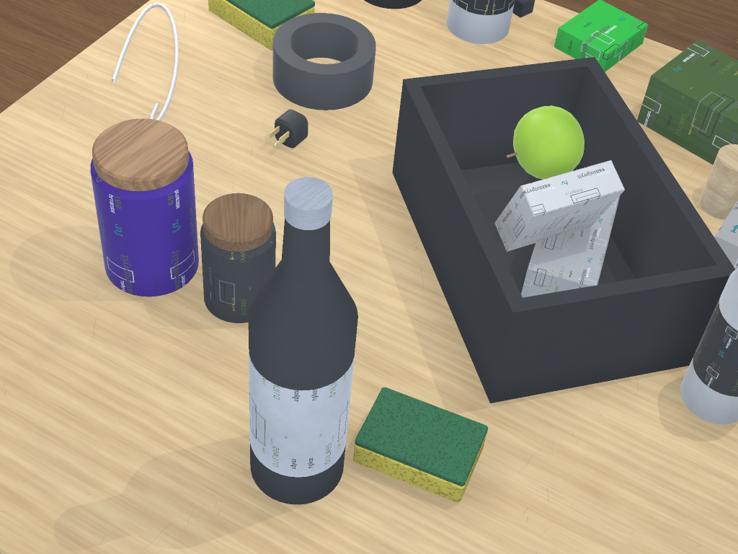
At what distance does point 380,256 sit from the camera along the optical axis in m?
1.080

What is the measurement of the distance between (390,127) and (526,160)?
224 millimetres

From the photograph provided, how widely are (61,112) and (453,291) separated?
474 mm

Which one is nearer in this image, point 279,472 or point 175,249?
point 279,472

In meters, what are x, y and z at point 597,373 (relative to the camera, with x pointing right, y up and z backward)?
(0.200, -0.084, -0.982)

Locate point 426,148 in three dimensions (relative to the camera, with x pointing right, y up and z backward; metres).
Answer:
(0.053, 0.118, -1.036)

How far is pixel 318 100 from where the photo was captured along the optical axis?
47.75 inches

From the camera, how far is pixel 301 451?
835 millimetres

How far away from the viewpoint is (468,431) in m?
0.911

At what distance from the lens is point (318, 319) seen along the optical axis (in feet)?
2.440

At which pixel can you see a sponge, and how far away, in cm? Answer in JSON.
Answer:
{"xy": [420, 443], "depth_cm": 89.9}

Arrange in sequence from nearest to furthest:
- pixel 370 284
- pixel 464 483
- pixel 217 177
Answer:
pixel 464 483
pixel 370 284
pixel 217 177

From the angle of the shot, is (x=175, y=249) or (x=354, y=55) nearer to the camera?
(x=175, y=249)

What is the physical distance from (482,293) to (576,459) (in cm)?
15.9

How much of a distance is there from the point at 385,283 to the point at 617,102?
0.281 m

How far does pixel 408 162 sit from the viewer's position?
109.7 cm

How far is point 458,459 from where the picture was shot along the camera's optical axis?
2.926 ft

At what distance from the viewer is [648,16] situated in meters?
2.823
